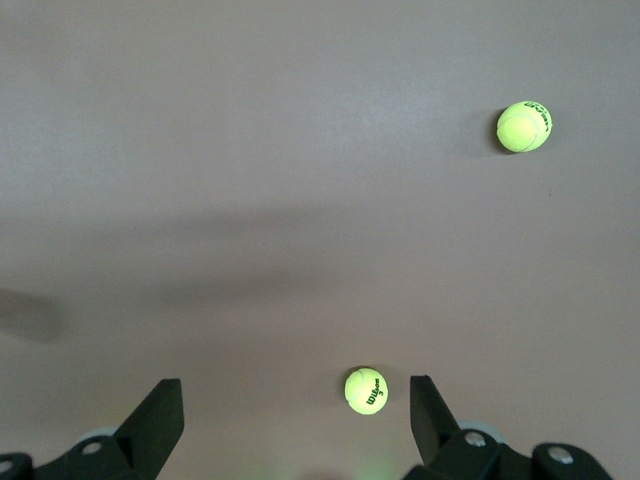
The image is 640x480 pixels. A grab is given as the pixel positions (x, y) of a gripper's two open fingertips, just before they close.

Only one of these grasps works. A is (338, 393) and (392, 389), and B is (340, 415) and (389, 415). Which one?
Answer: A

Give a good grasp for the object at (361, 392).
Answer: [[338, 391], [392, 384]]

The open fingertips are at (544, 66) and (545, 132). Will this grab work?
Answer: No

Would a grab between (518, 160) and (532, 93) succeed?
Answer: Yes

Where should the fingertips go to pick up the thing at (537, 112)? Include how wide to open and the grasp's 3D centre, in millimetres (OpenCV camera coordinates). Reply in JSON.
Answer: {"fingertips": [[519, 94], [522, 159]], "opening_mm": 86, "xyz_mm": [272, -156, 527]}

